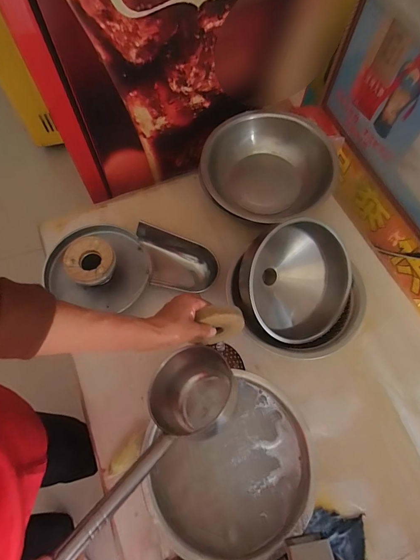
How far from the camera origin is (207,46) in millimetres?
689

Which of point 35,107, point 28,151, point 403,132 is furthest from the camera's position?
point 28,151

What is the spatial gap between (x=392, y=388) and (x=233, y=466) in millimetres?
391

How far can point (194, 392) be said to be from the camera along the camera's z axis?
0.614 metres

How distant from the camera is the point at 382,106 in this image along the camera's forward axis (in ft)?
2.488

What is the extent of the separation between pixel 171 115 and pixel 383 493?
93.8 centimetres

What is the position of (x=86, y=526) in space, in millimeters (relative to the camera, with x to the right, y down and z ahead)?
(-148, 293, 378)

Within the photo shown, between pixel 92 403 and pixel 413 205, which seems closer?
pixel 92 403

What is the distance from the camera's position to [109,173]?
91.9 centimetres

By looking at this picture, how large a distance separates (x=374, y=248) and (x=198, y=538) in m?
0.799

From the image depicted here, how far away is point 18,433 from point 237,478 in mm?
426

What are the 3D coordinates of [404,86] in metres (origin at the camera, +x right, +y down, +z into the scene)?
(0.406, -0.404, 0.691)

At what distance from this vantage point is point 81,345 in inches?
15.30

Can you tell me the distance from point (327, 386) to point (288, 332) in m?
0.142

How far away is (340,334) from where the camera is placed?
2.199 feet

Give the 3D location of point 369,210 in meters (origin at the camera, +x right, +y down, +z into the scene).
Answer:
(0.445, -0.193, 0.921)

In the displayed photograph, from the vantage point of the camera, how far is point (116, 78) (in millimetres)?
677

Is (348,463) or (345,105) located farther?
(345,105)

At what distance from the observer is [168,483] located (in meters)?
0.583

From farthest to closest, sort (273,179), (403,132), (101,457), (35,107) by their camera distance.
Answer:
(35,107) > (273,179) > (403,132) > (101,457)

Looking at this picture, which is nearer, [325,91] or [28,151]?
[325,91]

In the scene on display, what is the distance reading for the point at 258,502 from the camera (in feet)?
1.895

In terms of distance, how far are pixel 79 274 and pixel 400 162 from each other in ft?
2.543
